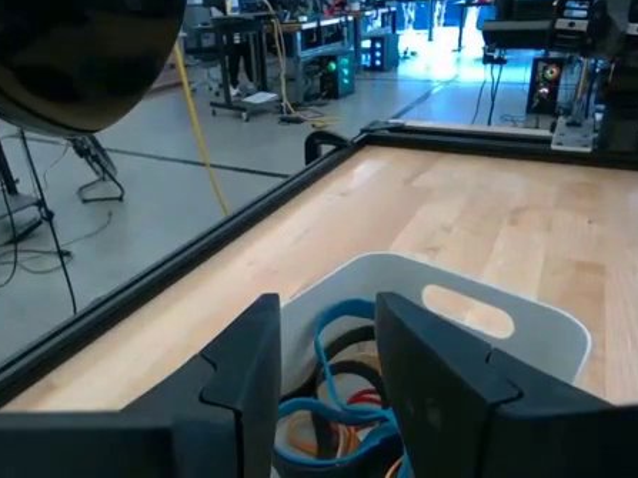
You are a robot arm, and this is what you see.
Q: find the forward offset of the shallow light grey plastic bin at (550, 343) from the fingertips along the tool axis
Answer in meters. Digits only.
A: 0.112
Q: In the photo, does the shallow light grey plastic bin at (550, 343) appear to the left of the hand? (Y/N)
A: N.
